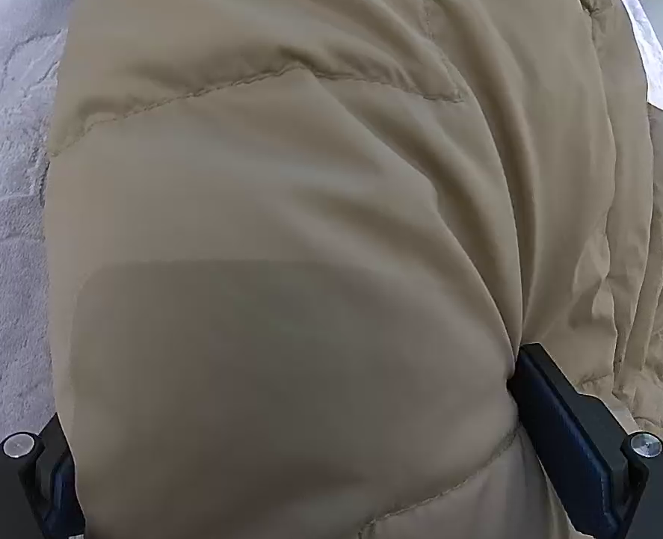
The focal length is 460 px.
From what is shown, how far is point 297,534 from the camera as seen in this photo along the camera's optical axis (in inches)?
2.58

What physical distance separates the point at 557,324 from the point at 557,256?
19mm

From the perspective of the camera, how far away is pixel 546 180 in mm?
100

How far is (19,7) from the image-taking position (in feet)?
0.507

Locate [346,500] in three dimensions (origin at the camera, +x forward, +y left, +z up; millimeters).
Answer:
(67, -2, -37)

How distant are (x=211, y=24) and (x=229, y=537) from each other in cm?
8.7

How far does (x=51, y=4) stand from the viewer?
163 millimetres

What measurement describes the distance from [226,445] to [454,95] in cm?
7.2

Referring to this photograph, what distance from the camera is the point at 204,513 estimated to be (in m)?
0.066

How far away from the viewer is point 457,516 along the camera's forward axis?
74 mm

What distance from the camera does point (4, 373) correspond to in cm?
12.8

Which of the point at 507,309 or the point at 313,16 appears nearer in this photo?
the point at 313,16

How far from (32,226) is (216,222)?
121 millimetres

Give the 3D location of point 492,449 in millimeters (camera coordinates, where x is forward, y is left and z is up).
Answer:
(83, -31, -36)

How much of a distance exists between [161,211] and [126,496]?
49 millimetres

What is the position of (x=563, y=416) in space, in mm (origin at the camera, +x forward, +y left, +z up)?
(81, -46, -30)

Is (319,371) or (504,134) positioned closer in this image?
(319,371)

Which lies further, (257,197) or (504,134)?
(504,134)

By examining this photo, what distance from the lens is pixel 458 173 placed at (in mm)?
79

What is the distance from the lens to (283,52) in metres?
0.071

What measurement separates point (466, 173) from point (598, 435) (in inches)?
2.20
